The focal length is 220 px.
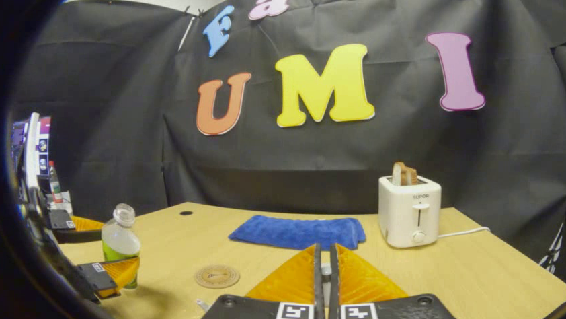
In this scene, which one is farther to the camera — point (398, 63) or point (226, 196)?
point (226, 196)

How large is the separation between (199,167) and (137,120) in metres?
0.479

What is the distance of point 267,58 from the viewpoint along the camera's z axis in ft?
2.665

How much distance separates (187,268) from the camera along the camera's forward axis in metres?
0.384

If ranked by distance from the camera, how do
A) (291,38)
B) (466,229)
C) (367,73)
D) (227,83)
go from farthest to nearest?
(227,83), (291,38), (367,73), (466,229)

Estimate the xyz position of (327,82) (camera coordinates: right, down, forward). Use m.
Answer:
(0.135, -0.286, 0.673)

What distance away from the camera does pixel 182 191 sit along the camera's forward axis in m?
1.081

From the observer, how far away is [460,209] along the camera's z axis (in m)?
0.503

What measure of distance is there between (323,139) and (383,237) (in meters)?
0.379

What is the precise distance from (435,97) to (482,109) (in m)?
0.145

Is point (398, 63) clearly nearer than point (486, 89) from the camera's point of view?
No

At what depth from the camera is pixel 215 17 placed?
3.374ft

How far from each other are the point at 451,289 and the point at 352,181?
470 mm

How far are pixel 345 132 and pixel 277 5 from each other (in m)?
0.773

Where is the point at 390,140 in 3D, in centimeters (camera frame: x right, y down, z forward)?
(30.3, -6.5, 57.2)

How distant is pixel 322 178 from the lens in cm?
69.3

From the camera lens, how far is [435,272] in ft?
0.872

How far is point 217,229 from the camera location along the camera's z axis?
25.12 inches

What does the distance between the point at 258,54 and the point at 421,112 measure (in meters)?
0.687

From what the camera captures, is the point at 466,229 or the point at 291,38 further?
the point at 291,38

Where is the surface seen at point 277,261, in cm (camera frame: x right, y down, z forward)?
(-1.8, 23.8, 41.7)

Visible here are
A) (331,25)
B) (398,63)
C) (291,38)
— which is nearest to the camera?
(398,63)

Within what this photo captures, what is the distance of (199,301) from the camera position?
27.0 centimetres
